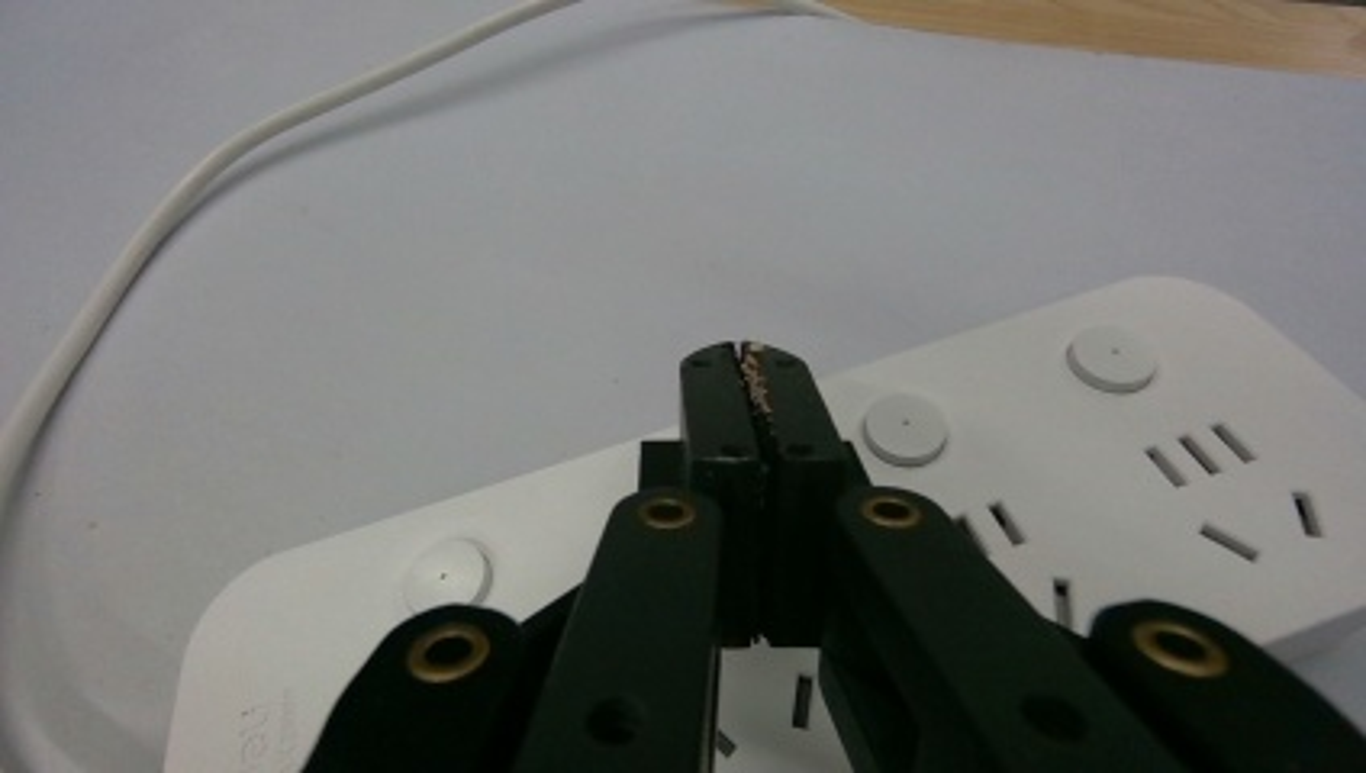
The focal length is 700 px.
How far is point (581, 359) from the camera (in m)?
0.187
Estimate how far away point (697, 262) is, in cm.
20.6
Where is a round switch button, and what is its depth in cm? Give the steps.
Location: (906, 429)
Endpoints: (865, 429), (945, 429)
Apparent size = 945 - 865 = 80 px
Physical size ≈ 1.4 cm
Depth = focal length · physical size / apparent size = 700 · 1.4 / 80 = 12.2 cm
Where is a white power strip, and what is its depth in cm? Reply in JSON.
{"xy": [1032, 468], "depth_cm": 11.9}
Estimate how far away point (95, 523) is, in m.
0.173
